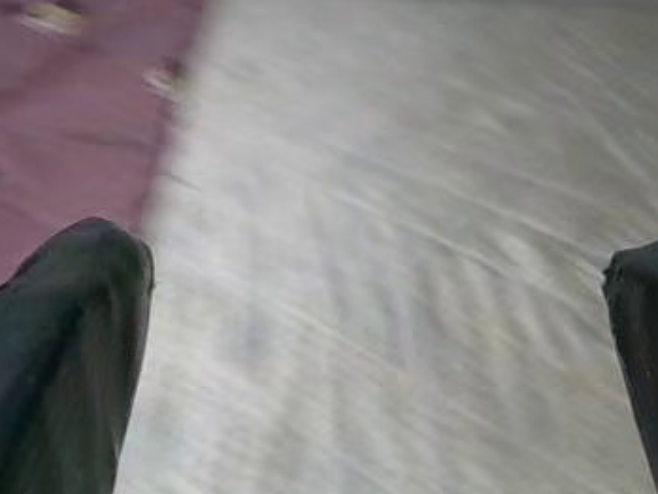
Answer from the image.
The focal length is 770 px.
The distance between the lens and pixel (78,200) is 799 mm.
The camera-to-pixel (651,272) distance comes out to 93 mm.
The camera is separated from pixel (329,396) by 626 mm.
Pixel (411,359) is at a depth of 669 mm.
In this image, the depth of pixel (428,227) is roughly 831 mm.
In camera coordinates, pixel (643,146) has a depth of 1024 mm.
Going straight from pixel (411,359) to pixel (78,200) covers 387 mm.
